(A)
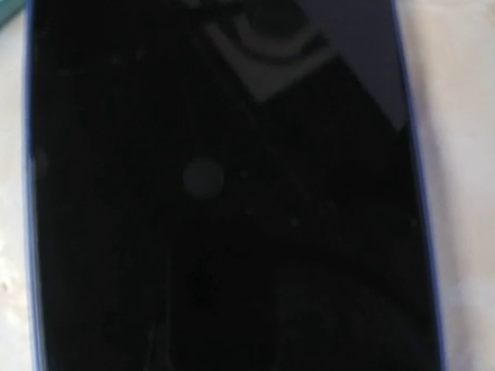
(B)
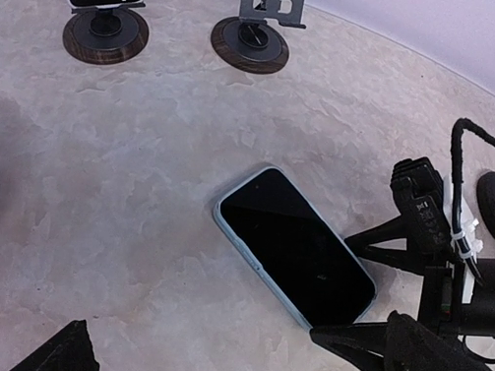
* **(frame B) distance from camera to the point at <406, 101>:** 43.5 centimetres
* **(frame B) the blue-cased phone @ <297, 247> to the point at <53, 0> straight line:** 38.3 centimetres
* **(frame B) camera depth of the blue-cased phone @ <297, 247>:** 27.7 centimetres
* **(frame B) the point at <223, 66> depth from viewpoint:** 35.4 centimetres
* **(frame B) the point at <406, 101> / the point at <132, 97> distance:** 35.4 centimetres
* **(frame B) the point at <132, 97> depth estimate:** 30.3 centimetres
